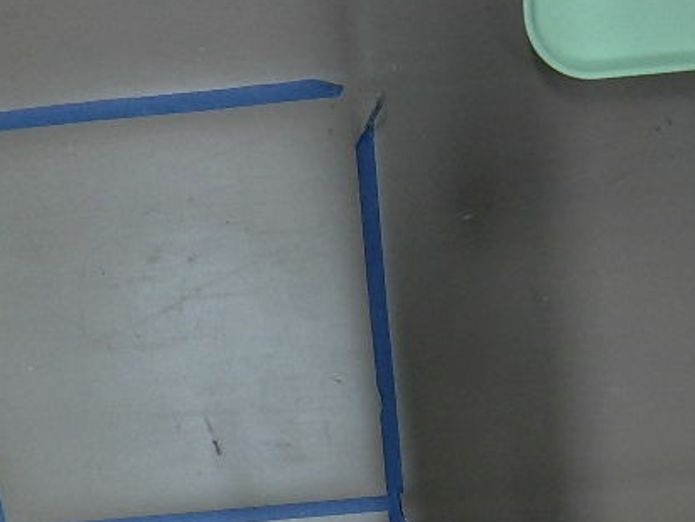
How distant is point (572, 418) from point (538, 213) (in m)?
0.12

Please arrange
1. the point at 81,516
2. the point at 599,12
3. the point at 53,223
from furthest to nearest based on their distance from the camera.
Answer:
the point at 81,516 > the point at 53,223 > the point at 599,12

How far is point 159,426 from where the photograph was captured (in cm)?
45.8

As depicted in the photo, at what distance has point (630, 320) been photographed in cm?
43.8

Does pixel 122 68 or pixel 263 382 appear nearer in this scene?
pixel 122 68

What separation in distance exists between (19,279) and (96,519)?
0.494 feet

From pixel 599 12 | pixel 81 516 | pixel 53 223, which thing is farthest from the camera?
pixel 81 516

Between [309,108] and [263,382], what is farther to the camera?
[263,382]

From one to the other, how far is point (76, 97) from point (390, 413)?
9.51 inches

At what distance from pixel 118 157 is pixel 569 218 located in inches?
9.61

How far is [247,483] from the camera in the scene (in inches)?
18.25

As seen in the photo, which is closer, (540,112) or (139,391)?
(540,112)

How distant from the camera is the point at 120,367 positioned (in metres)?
0.45

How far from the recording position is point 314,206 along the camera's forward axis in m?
0.43

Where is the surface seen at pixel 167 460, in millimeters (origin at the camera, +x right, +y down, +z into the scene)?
(-106, 117, 462)

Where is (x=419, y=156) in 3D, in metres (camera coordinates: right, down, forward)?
(0.038, -0.056, 0.424)

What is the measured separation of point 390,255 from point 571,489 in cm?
17.8

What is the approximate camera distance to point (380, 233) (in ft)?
1.42

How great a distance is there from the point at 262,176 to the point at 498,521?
9.67 inches

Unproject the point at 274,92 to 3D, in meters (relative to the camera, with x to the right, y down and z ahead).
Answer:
(-0.038, -0.088, 0.420)

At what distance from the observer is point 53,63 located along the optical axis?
421 millimetres

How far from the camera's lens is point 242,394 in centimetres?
45.3

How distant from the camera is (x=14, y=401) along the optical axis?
458mm
